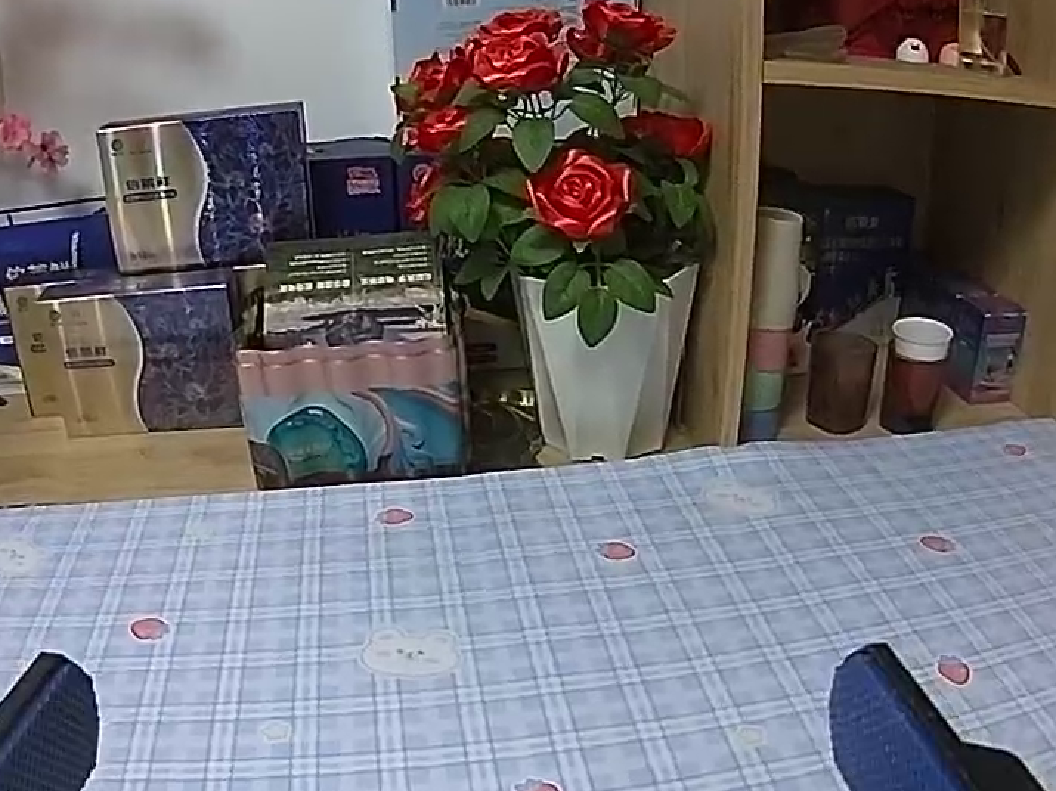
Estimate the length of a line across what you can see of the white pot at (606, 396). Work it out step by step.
True size ≈ 13.7 cm
Edges: (533, 370), (680, 361)
Size in the image = √((680 − 533)² + (370 − 361)²) = 147 px
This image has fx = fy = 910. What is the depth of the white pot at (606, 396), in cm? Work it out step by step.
Depth = focal length × true size / size in the image = 910 × 13.7 / 147 = 84.8 cm
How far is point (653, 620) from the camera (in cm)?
61.3
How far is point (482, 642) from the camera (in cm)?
60.2
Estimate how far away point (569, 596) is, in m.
0.64
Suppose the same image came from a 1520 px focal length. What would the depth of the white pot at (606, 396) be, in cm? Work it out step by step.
Depth = focal length × true size / size in the image = 1520 × 13.7 / 147 = 141.7 cm
